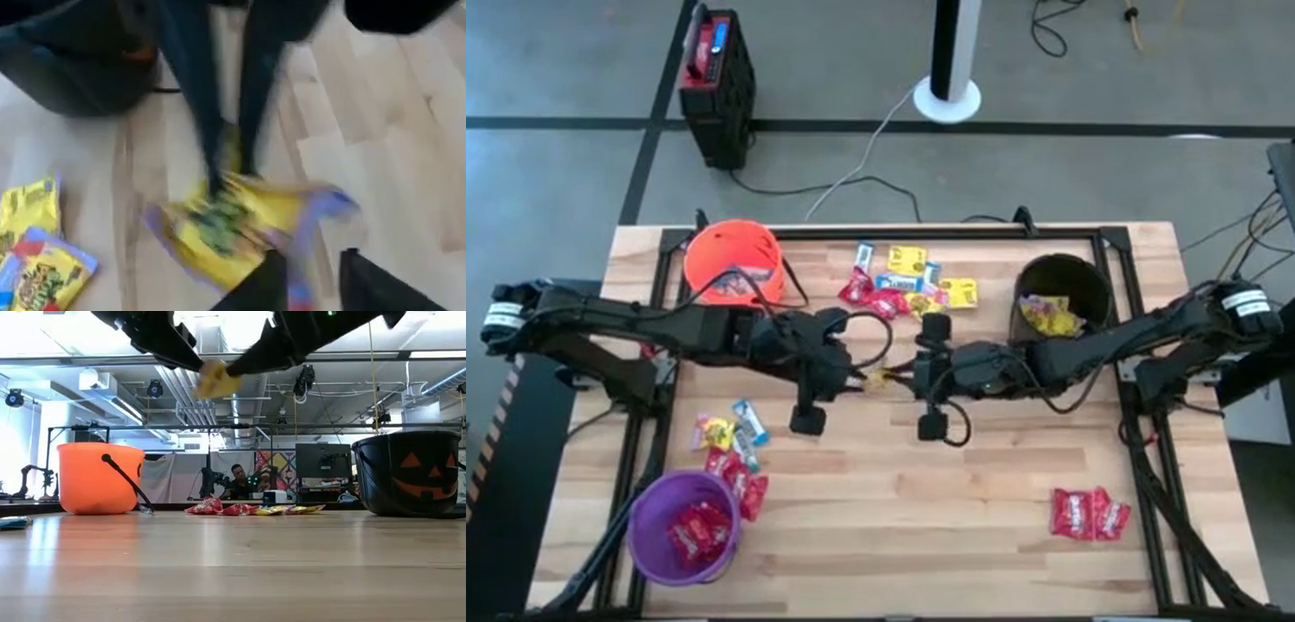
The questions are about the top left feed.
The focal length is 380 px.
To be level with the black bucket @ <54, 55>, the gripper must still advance 9.9 inches.
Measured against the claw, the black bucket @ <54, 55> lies left.
